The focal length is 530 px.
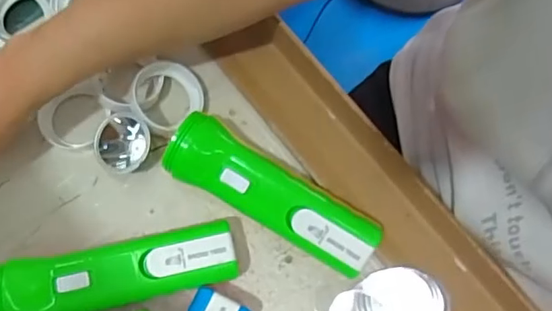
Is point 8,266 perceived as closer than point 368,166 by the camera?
Yes

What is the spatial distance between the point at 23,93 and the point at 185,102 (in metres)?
0.121

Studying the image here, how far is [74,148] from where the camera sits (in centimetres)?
40.2

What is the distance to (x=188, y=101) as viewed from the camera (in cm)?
41.2

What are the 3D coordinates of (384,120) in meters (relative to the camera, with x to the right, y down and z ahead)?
(0.113, -0.037, 0.549)

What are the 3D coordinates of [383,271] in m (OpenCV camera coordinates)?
(0.077, 0.083, 0.377)

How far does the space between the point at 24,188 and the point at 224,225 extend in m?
0.157

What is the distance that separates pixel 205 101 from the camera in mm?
415

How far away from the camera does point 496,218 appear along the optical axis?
34.0 centimetres

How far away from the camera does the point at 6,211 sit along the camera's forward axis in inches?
15.29

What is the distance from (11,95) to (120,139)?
81mm

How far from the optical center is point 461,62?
0.317 m

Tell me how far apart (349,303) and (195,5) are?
0.227 meters

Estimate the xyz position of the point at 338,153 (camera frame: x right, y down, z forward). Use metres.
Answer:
(0.048, -0.001, 0.406)

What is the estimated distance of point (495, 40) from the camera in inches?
11.57

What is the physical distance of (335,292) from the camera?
0.378 meters

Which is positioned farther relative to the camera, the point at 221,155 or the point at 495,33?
the point at 221,155

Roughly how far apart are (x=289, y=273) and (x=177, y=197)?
100mm

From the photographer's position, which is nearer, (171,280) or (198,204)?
(171,280)

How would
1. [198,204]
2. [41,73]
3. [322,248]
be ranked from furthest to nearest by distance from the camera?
[198,204]
[322,248]
[41,73]

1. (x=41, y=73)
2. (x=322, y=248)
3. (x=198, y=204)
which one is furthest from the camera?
(x=198, y=204)

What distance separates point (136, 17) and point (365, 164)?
0.200 meters

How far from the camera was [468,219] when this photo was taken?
353mm
